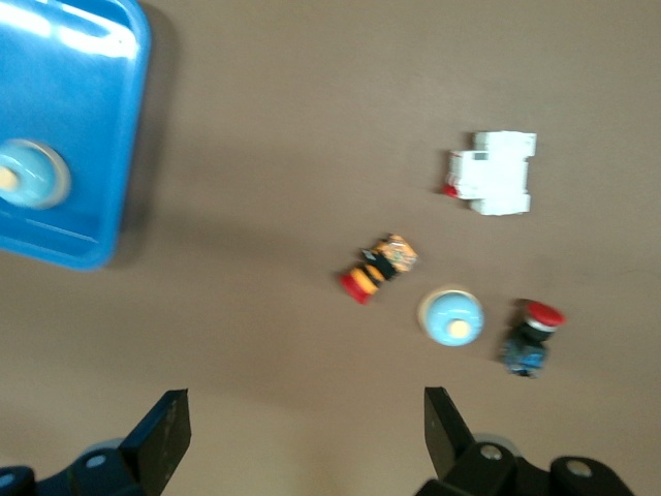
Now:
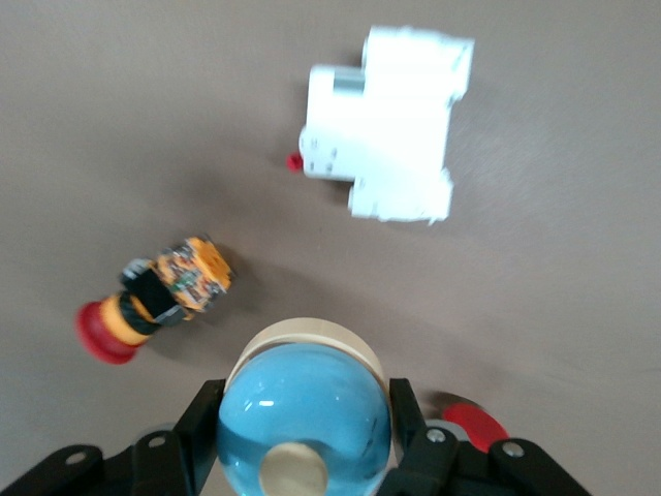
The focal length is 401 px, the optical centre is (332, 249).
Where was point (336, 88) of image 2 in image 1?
[475, 159]
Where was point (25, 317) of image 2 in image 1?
[293, 290]
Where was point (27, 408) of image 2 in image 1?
[293, 341]
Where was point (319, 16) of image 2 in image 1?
[451, 117]
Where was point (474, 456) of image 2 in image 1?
on the gripper
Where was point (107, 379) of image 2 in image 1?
[339, 318]
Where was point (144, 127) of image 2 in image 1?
[361, 181]
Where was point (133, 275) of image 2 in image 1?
[372, 256]
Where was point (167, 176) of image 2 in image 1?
[374, 204]
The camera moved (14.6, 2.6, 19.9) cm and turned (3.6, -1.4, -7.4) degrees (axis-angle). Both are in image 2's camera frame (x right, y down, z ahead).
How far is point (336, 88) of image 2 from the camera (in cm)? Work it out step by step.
Match in image 1: (475, 159)
Lens distortion: small
With the camera's turn undone = (475, 159) rotated by (-3.6, 1.4, 7.4) degrees = (493, 204)
Shift in x = 493 - 336 = 157 px
Pixels from centre = 493 - 332 = 161 px
Depth = (focal length × move right - pixels from centre × move ahead) / shift = (401 × 14.6 - 161 × 19.9) / 157 = (5854.6 - 3203.9) / 157 = 2650.7 / 157 = 16.9 cm
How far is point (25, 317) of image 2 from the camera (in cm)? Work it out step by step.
Match in image 1: (293, 290)
Lens distortion: small
With the camera's turn undone = (293, 290) rotated by (-3.6, 1.4, 7.4) degrees = (296, 311)
Shift in x = 296 - 25 = 271 px
Pixels from centre = 296 - 332 = -36 px
Depth = (focal length × move right - pixels from centre × move ahead) / shift = (401 × 14.6 - (-36) × 19.9) / 271 = (5854.6 - (-716.4)) / 271 = 6571 / 271 = 24.2 cm
